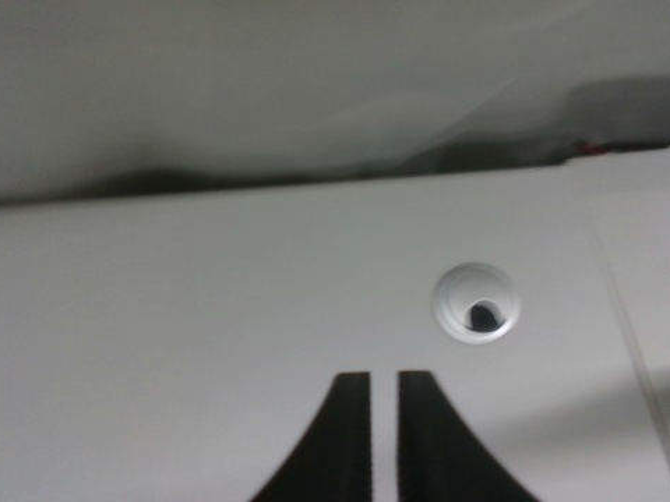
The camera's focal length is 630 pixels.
In this photo, of the spot at pixel (325, 446) and the spot at pixel (585, 428), the one closer to the camera is the spot at pixel (325, 446).
The actual distance between the spot at pixel (408, 60) and the spot at pixel (56, 152) is close to 224 millimetres.
Relative to the camera, the spot at pixel (56, 152) sits at a depth of 396 millimetres.
The spot at pixel (579, 243) lies at roughly 468 millimetres from the camera.
In camera coordinates, the spot at pixel (408, 60) has a depth of 394 millimetres.
From the spot at pixel (325, 446) to the spot at pixel (585, 428) it is 368 millimetres.
The distance of the spot at pixel (3, 55) from the spot at pixel (250, 432) is about 243 millimetres.
The z-distance from the camera to the spot at pixel (250, 432) is 382 millimetres.
